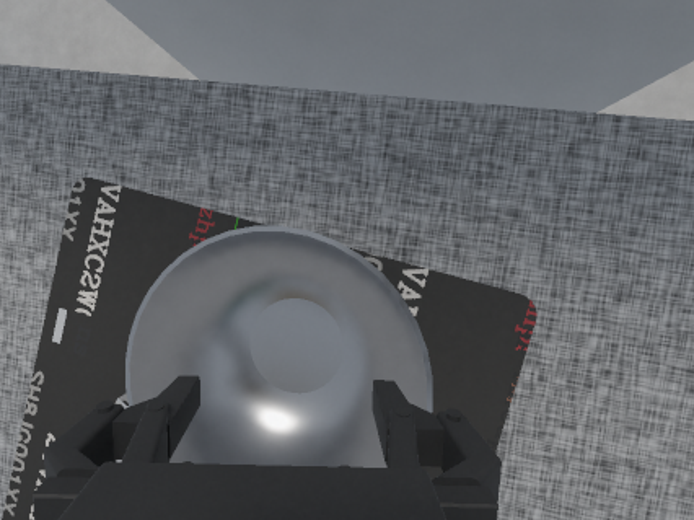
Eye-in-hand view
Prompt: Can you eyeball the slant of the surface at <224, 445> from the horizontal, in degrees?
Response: 61

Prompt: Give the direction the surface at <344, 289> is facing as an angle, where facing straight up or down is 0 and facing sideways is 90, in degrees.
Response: 43

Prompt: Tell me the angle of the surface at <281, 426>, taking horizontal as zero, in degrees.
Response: 40

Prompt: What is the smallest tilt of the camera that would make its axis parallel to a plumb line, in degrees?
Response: 6

